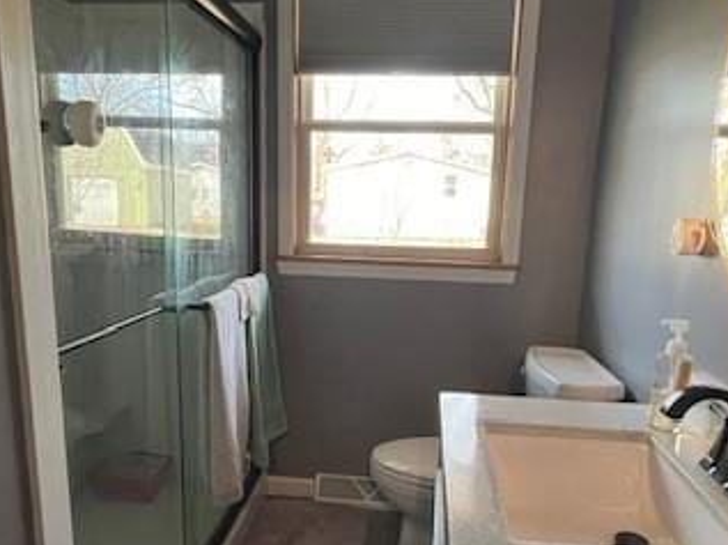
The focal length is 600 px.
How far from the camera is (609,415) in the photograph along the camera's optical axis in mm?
1321

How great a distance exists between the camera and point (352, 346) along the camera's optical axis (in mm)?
2463

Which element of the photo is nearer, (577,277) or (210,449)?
(210,449)

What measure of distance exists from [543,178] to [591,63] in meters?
0.42

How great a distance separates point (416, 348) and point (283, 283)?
23.7 inches

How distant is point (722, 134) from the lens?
4.41 ft

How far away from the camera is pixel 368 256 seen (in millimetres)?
2439

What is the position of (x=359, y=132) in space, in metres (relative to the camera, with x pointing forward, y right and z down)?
(2.42, -0.02, -0.53)

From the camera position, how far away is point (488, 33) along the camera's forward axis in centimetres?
231

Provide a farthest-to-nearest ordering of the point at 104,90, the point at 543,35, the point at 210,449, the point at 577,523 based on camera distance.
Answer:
the point at 543,35, the point at 210,449, the point at 104,90, the point at 577,523

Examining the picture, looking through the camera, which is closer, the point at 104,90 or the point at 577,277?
the point at 104,90

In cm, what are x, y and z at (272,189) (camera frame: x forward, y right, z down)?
(243, -37, -32)

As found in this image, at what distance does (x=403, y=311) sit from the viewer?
2.43 m

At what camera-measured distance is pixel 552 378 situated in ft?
6.09

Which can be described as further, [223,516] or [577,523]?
[223,516]

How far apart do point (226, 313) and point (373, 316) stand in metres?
0.76

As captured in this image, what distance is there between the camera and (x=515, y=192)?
2.34m

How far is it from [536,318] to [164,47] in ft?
5.28

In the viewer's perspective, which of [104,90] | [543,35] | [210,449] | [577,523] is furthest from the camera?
[543,35]

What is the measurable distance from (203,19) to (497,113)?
43.9 inches

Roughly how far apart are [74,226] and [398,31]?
1454 millimetres

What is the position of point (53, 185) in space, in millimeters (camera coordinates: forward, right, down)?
(1262, -653, -177)

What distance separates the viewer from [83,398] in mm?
1465
